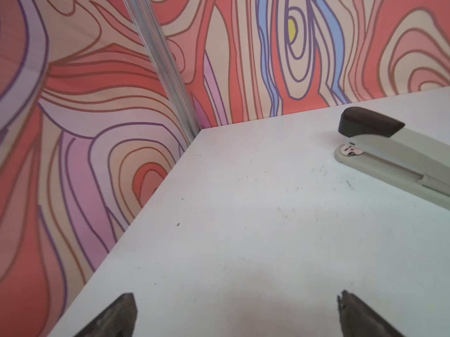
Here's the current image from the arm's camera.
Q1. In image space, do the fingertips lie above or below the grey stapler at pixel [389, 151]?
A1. In the image, the fingertips are below the grey stapler at pixel [389, 151].

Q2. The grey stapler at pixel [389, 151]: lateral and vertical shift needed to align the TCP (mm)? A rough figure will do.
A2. Slide 157 millimeters right and 19 millimeters up.

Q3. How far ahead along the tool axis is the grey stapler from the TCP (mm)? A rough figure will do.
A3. I'd say 147 millimeters.

